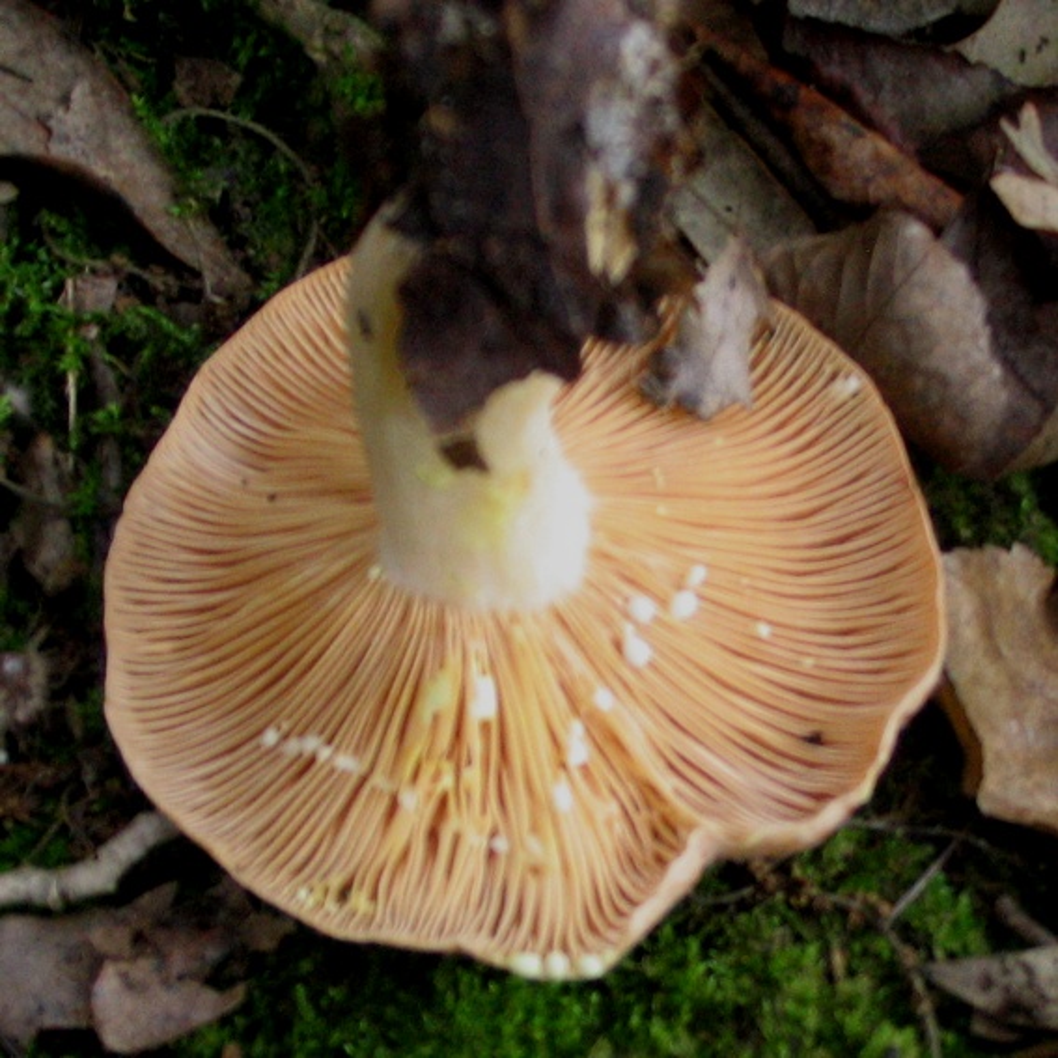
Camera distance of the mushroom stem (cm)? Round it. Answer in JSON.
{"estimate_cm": 18}
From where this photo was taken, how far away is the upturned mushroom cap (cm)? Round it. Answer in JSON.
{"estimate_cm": 19}
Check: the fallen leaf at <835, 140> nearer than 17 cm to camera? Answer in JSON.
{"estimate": false}
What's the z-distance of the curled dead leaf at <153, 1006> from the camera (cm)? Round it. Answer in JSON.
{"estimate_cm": 20}
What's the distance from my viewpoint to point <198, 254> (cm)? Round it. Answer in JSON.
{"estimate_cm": 24}
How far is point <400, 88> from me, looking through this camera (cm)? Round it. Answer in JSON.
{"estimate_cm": 16}
